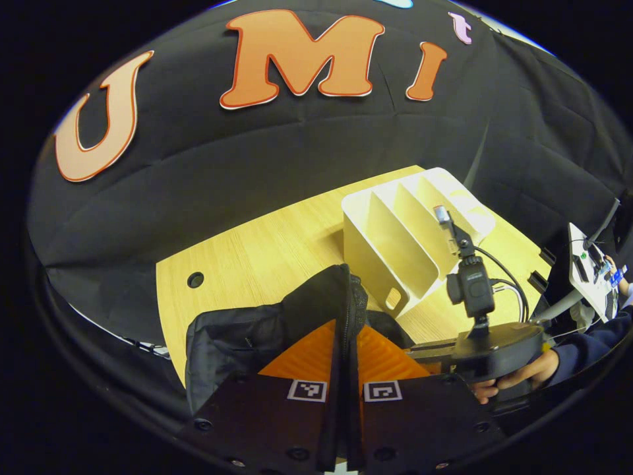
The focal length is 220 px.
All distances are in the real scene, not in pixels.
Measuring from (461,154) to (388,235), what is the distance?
720 millimetres

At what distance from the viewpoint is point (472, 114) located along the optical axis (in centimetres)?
49.4

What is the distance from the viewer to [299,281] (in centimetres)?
48.2

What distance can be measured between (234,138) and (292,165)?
0.625 ft

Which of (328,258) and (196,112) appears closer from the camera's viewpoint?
(196,112)

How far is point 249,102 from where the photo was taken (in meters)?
0.335

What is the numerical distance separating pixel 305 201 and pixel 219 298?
0.418 meters

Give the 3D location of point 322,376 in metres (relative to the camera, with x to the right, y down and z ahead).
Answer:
(0.001, 0.071, 0.076)

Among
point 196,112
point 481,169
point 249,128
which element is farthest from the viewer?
point 481,169

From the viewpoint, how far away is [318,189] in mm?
667

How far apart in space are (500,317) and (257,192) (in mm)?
758

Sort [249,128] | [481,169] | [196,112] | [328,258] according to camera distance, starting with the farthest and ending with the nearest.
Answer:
[481,169], [328,258], [249,128], [196,112]

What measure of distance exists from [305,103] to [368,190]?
0.916 feet

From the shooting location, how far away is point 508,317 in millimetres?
335

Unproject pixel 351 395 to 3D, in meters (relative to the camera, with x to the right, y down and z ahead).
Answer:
(0.012, 0.072, 0.062)

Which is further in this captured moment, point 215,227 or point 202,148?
point 215,227

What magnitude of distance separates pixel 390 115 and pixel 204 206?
62.1 cm

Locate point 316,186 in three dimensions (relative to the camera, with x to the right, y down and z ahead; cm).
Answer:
(-0.3, -18.4, 65.1)

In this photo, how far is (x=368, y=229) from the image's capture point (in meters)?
0.504

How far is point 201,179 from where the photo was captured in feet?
1.428

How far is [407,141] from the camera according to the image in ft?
2.172

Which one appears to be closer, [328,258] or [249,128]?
[249,128]

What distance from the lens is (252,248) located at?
557 mm
